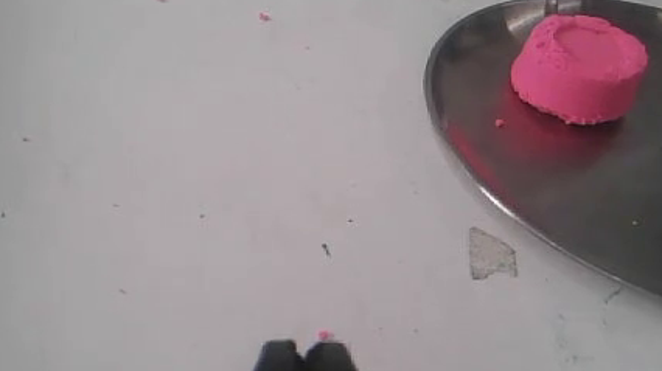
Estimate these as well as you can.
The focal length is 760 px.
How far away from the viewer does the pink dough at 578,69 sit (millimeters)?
398
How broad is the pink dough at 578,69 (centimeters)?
6.2
